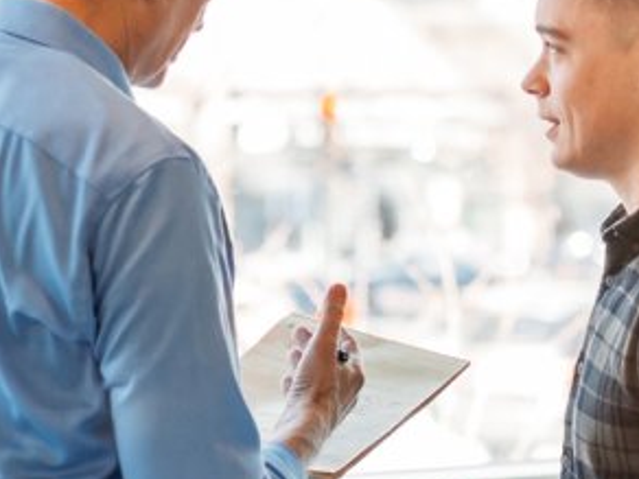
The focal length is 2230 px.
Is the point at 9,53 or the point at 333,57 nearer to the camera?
the point at 9,53

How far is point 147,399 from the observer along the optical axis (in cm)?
146

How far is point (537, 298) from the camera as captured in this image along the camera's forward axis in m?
3.50

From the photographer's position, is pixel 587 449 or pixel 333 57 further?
pixel 333 57

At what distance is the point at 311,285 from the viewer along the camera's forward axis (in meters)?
3.38

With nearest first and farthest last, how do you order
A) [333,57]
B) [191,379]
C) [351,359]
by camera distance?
[191,379] → [351,359] → [333,57]

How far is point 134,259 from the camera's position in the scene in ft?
4.78

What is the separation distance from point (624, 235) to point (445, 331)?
1.78m

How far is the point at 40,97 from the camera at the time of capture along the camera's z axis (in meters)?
1.50

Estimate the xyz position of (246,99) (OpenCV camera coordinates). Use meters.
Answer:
(-0.11, -0.21, 3.32)

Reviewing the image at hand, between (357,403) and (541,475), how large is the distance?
165cm

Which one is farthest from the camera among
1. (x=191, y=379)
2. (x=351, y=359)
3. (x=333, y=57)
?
(x=333, y=57)

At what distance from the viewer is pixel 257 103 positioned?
332 centimetres

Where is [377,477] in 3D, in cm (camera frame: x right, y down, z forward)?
(9, 36, 335)

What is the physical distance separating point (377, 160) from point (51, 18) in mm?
1860

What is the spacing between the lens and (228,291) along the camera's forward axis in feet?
5.11

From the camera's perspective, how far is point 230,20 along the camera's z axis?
3.30 m

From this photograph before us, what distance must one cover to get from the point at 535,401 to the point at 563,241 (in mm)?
256

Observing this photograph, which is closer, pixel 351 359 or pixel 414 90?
pixel 351 359

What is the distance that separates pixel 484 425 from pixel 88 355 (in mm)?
2022

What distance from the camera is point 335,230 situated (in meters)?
3.38

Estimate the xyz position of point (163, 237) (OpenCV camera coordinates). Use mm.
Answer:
(-100, -2, 1460)

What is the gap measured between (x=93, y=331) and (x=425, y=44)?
1.98 metres
